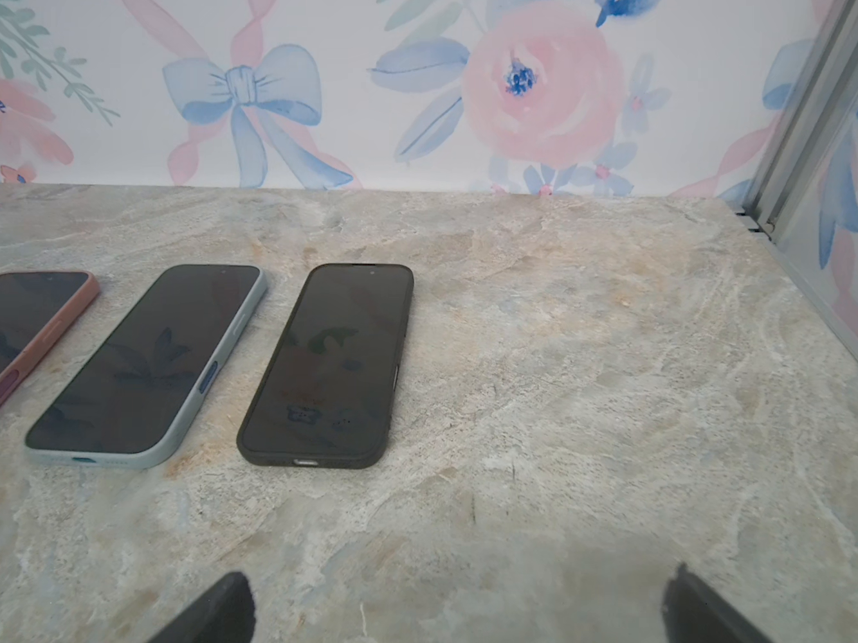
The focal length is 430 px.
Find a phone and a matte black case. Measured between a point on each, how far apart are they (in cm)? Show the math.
Phone: pixel (121, 416), depth ≈ 25.1 cm
Matte black case: pixel (267, 458), depth ≈ 24.5 cm
Offset across the image ≈ 9.0 cm
Depth offset = 25.1 − 24.5 = 0.6 cm
Straight-line distance = √(offset across the image² + depth offset²) = √(9.0² + 0.6²) = 9.0 cm
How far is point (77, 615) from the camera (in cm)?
19.5
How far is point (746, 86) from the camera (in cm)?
39.3
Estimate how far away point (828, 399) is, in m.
0.323
